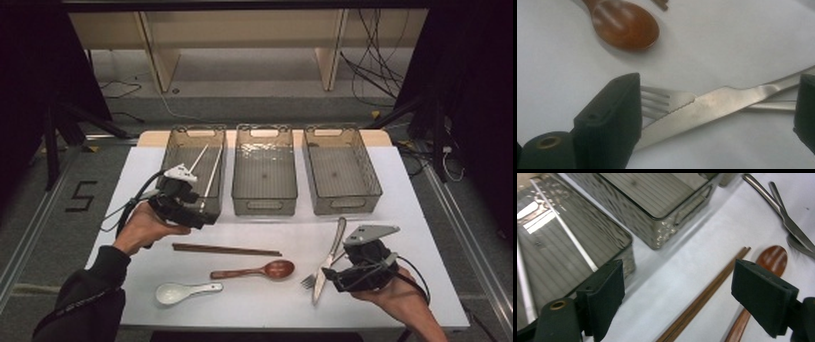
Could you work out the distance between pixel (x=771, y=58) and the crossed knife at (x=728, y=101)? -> Around 2.1in, point to point.
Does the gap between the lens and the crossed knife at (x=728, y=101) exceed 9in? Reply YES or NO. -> NO.
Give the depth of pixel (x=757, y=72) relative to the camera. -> 7.4in from the camera.
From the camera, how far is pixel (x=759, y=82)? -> Close to 7.3in.
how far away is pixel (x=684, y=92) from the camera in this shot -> It's roughly 7.4in from the lens.
